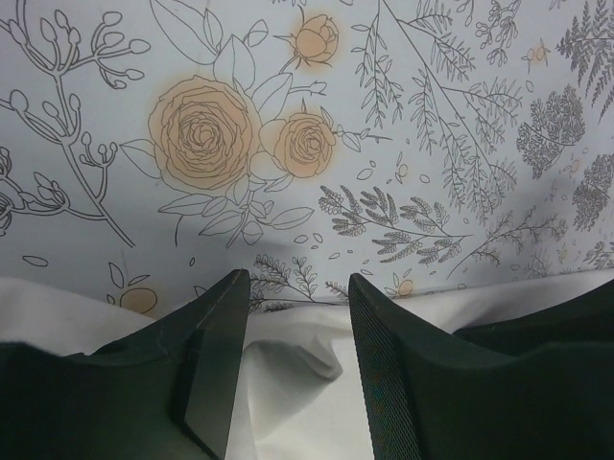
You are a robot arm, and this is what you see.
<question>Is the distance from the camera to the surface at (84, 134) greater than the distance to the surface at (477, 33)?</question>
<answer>No.</answer>
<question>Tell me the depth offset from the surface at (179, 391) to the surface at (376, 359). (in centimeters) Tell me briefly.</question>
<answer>2.3cm.</answer>
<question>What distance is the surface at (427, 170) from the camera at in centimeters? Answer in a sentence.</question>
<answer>The surface at (427, 170) sits about 19.0cm away.</answer>
